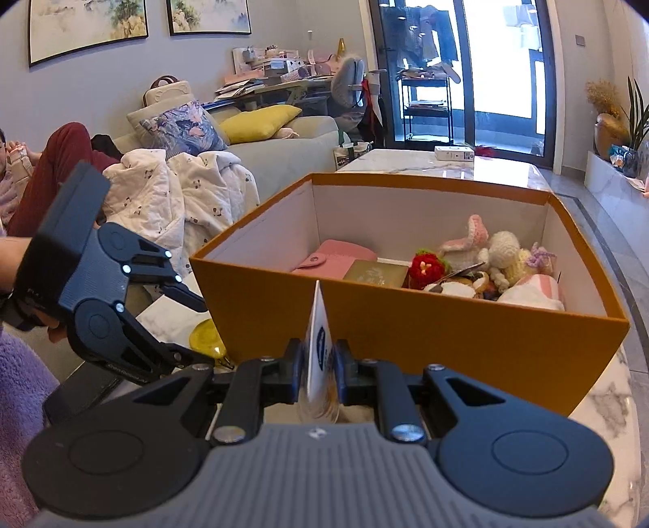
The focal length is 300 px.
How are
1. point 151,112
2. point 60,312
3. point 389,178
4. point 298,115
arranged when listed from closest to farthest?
point 60,312, point 389,178, point 151,112, point 298,115

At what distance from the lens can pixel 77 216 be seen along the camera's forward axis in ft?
0.433

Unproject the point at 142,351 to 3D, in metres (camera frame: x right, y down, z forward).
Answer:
(-0.137, 0.060, 0.202)

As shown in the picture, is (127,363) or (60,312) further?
(127,363)

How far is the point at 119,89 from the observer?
119.7cm

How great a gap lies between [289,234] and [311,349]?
0.764 ft

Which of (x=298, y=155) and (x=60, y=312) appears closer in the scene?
(x=60, y=312)

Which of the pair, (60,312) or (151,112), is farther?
(151,112)

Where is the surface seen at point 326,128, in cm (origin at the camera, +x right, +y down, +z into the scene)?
(4.0, -81.5, 157.4)

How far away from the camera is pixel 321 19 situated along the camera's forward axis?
7.110 feet

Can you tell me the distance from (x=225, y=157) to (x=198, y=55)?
1390 millimetres

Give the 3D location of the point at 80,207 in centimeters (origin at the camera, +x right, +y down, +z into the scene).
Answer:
(-14.1, -3.9, 13.5)

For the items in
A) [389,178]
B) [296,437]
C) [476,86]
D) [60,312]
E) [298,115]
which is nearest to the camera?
[296,437]

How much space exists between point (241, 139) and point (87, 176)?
152.1 centimetres

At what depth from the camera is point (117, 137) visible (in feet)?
4.176

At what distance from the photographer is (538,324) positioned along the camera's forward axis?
0.120 metres

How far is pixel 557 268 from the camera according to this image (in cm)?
22.0

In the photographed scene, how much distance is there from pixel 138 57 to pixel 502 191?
1986 mm

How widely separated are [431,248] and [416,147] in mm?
2500

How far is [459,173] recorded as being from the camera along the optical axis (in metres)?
0.688

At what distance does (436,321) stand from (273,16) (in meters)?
3.012

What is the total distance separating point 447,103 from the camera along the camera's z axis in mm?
2121

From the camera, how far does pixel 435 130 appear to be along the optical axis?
7.976 feet
